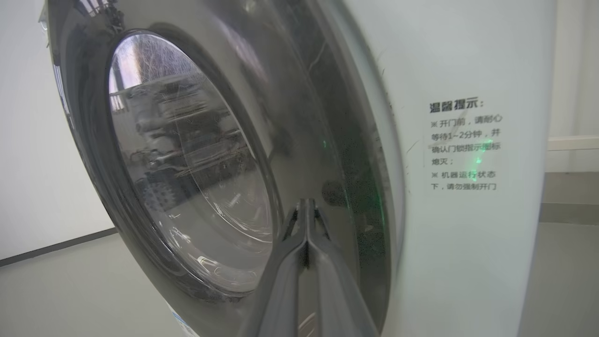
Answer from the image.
Please report the distance between the lens and the surface at column 536, row 289.
=> About 50.2 centimetres.
Please report the distance between the lens and the surface at column 550, row 277.
=> About 52.6 centimetres.
Please report the distance between the lens and the surface at column 549, row 313.
=> About 45.4 centimetres.
Give the 3D distance separating the surface at column 549, row 313 and the surface at column 536, row 289.
=> About 5.9 centimetres.
